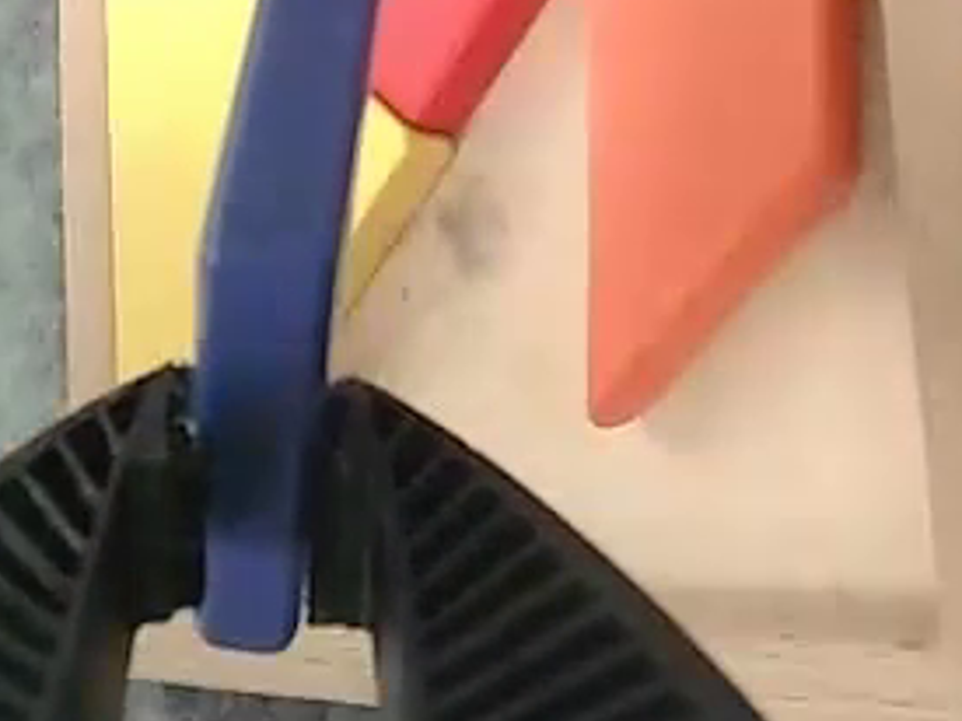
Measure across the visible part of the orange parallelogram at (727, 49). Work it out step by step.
Physical size ≈ 2.9 cm
Edge pixels: (586, 52), (863, 48)
Size in pixels = √((863 − 586)² + (52 − 48)²) = 277 px
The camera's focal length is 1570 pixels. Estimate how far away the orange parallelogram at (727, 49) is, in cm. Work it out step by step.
Distance = focal length × physical size ÷ size in pixels = 1570 × 2.9 ÷ 277 = 16.4 cm
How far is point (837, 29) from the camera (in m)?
0.15
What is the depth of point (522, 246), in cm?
17.3
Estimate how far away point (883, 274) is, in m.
0.15
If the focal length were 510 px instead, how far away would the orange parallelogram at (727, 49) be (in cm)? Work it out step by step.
Distance = focal length × physical size ÷ size in pixels = 510 × 2.9 ÷ 277 = 5.3 cm
